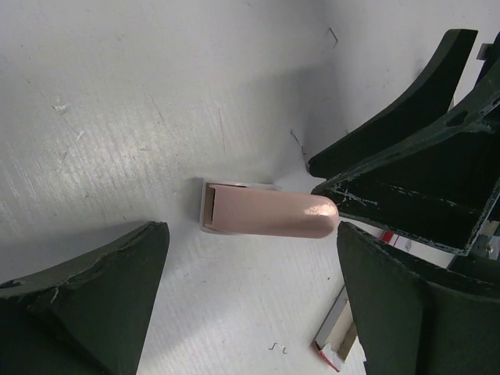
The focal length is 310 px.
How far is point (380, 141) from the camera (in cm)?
19.5
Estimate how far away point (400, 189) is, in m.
0.158
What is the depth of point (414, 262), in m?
0.093
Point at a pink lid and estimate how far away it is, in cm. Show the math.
Location: (266, 215)
Edges: (201, 206), (338, 216)
Apparent span = sqrt((338 - 201)**2 + (216 - 206)**2) = 137 px
Actual span ~ 7.0 cm
Distance = focal length * actual span / apparent span = 310 * 7.0 / 137 = 15.8 cm
